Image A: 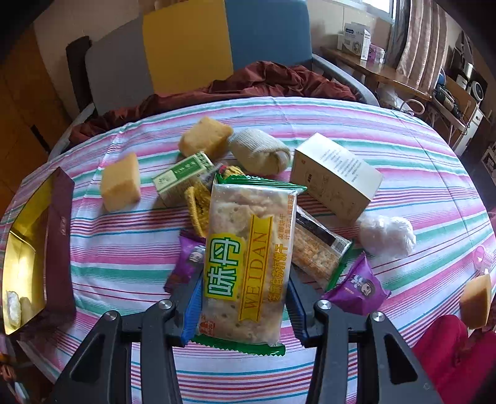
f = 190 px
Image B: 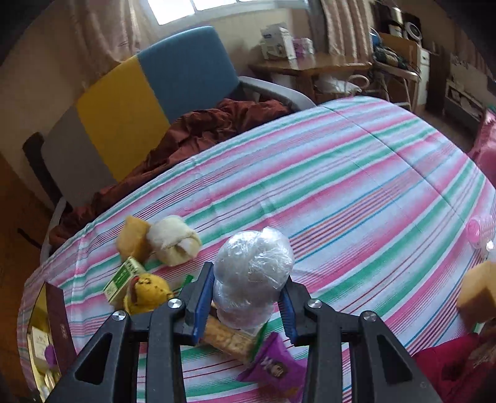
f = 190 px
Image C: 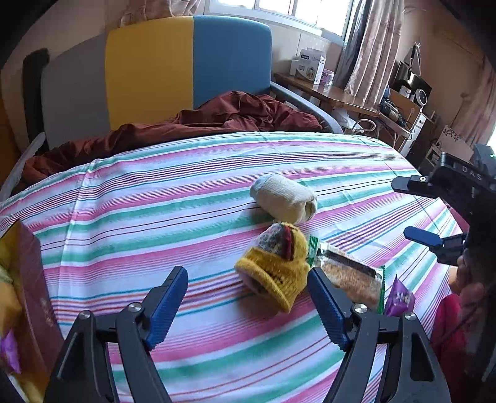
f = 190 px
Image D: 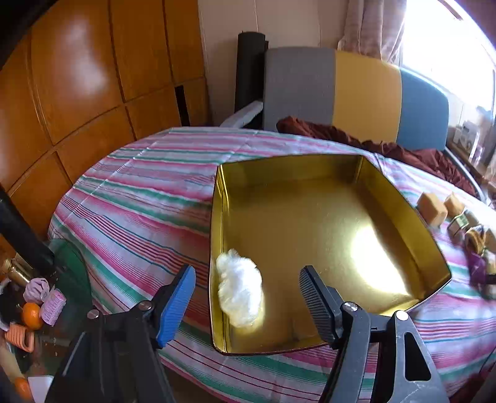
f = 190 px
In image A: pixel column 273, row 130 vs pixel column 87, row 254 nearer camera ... Pixel column 87, row 254.
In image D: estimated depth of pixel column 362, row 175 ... 314 millimeters.
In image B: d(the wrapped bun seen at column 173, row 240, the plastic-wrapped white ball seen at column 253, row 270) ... 131 millimeters.
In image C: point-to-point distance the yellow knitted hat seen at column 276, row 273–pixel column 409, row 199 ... 418 millimeters.
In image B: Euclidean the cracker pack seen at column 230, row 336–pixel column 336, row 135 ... 331 millimeters.
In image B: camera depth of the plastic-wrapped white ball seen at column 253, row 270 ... 96 millimeters.
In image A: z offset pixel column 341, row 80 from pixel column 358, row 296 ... 362 millimeters.
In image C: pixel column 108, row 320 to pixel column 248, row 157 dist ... 301 millimeters.
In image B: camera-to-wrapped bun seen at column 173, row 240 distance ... 199 millimeters.
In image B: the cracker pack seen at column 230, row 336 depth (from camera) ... 138 millimeters.
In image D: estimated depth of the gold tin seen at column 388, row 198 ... 252 millimeters.
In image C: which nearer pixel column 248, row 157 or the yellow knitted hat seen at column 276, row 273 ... The yellow knitted hat seen at column 276, row 273.
